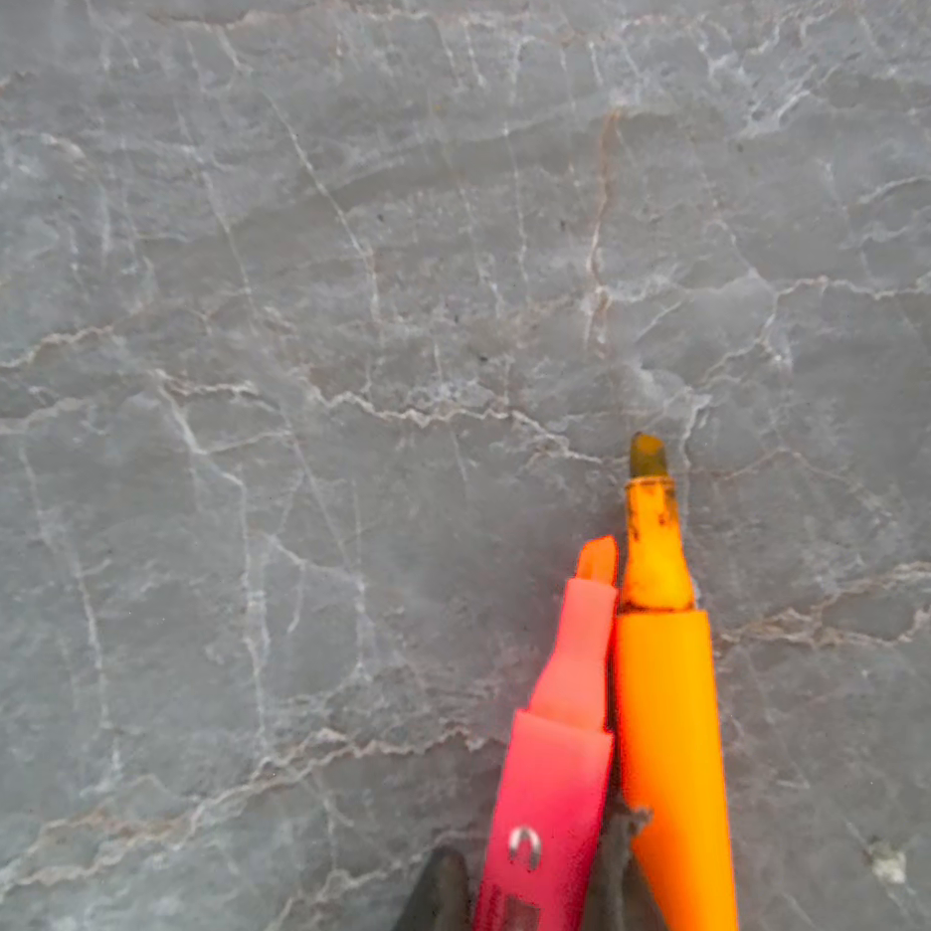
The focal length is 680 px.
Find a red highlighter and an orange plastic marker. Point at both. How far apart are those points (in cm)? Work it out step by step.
Red highlighter: pixel (526, 921), depth ≈ 8.9 cm
Orange plastic marker: pixel (665, 660), depth ≈ 9.5 cm
Difference across the image ≈ 3.6 cm
Depth difference = 9.5 - 8.9 = 0.6 cm
Straight-line distance = √(difference across the image² + depth difference²) = √(3.6² + 0.6²) = 3.6 cm
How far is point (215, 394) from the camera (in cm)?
10.9
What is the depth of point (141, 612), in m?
0.103
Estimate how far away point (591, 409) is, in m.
0.115
